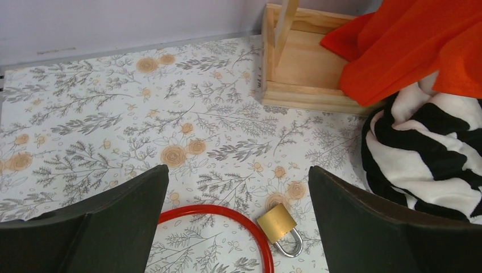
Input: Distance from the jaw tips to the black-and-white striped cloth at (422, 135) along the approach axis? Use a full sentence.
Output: The remaining forward travel before the fingers are even with the black-and-white striped cloth is 5.7 inches.
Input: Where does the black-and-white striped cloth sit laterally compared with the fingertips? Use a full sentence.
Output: To line the gripper up with the black-and-white striped cloth, it needs to move 10.3 inches to the right.
